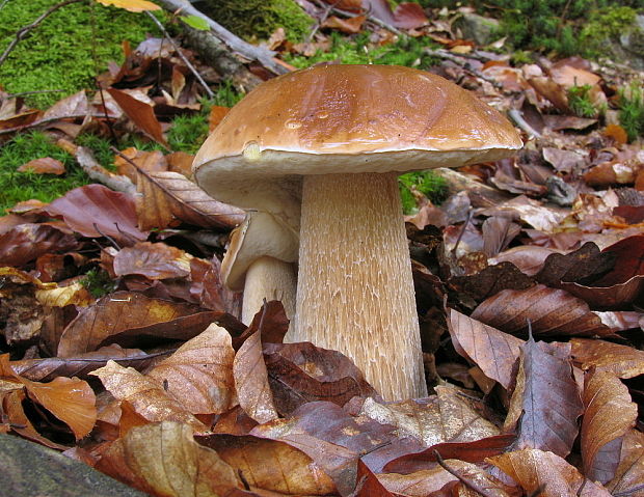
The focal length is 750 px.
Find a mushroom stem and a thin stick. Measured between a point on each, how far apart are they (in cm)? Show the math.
Mushroom stem: at (359, 279), depth: about 33.1 cm
Thin stick: at (181, 55), depth: about 61.7 cm
Difference across the image: about 21.8 cm
Depth difference = 61.7 - 33.1 = 28.6 cm
Straight-line distance = sqrt(difference across the image^2 + depth difference^2) = sqrt(21.8^2 + 28.6^2) = 36.0 cm
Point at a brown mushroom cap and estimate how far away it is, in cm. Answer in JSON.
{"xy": [346, 131], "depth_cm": 26.9}
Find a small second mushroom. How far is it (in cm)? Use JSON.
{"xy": [262, 264], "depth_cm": 39.3}
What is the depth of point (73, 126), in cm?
54.2
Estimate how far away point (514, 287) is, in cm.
35.9
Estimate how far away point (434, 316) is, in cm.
38.2
